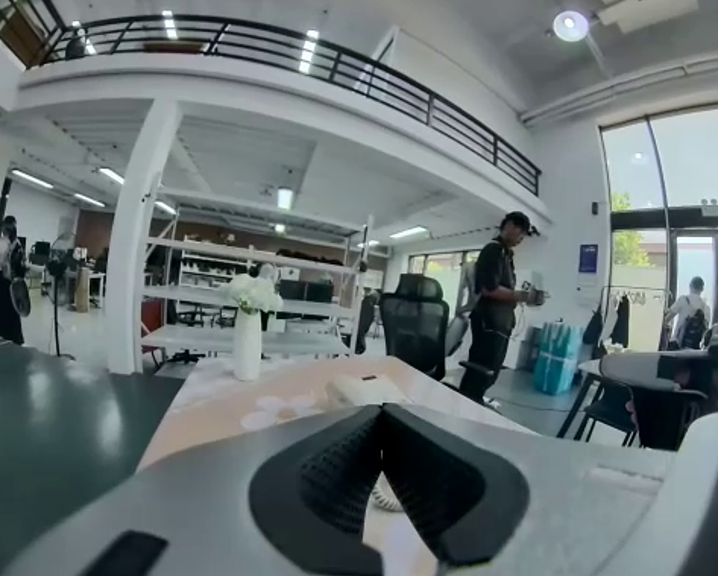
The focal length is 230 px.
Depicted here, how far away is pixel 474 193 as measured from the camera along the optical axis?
2.45m

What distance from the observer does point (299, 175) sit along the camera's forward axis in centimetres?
329.5

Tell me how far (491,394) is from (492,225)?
3.19 m

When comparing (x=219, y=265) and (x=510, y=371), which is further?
(x=219, y=265)

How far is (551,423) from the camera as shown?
5.088ft

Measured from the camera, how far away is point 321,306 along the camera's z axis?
7.543ft

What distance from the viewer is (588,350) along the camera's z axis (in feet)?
7.47

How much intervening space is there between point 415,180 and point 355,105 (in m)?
1.42

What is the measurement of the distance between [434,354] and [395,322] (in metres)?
0.35

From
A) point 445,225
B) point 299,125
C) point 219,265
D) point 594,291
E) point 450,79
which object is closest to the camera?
point 299,125

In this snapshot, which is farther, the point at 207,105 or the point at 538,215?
the point at 538,215

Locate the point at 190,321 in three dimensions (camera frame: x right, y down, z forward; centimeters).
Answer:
(-203.6, 39.8, 247.1)

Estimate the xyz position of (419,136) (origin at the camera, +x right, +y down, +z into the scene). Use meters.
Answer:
(0.596, -1.569, 2.055)

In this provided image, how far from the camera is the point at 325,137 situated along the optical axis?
75.35 inches

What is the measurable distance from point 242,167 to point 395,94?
7.926 ft

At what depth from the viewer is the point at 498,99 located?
9.791ft

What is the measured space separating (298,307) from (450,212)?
3.14 m

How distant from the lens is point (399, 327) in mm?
1370

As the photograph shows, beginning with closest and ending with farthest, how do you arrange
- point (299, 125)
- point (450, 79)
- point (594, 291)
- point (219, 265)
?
point (299, 125) < point (594, 291) < point (450, 79) < point (219, 265)

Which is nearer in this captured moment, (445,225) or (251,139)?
(251,139)

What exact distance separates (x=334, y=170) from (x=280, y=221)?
1.27 m

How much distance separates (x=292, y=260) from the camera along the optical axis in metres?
1.92

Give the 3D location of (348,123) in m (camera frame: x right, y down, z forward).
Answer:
(-0.125, -1.522, 1.878)
